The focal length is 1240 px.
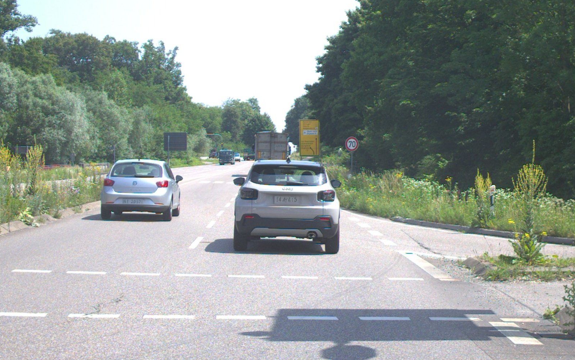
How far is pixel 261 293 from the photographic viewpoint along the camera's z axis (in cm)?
1469

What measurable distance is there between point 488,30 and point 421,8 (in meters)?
9.98

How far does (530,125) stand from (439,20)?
35.8 ft

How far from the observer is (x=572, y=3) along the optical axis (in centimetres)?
3710

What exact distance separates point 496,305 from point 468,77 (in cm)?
2966

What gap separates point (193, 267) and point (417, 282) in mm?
3438

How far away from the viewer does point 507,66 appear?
44.9 m

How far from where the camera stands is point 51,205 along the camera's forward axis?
89.7 feet

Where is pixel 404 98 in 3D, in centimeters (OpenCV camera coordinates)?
(512, -350, 5394)

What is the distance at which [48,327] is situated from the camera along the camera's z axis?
11343 millimetres

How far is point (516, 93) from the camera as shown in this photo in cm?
4231

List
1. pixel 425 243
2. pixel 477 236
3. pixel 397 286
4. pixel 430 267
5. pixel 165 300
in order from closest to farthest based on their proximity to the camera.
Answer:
pixel 165 300 < pixel 397 286 < pixel 430 267 < pixel 425 243 < pixel 477 236

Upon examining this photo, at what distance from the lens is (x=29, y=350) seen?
1000 centimetres

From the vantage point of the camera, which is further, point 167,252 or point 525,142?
point 525,142

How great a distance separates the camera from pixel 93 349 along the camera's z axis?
403 inches

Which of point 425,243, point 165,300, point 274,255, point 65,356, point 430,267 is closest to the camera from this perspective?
point 65,356

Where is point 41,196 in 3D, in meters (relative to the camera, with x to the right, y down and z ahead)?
(-5.58, 0.36, 28.16)

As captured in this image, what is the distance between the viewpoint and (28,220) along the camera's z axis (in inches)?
1008

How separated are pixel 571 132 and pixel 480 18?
815cm

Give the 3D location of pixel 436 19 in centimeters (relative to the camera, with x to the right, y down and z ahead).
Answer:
(603, -643, 5001)

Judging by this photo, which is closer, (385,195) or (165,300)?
(165,300)

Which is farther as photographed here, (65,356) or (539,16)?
(539,16)

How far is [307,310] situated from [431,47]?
39.5 meters
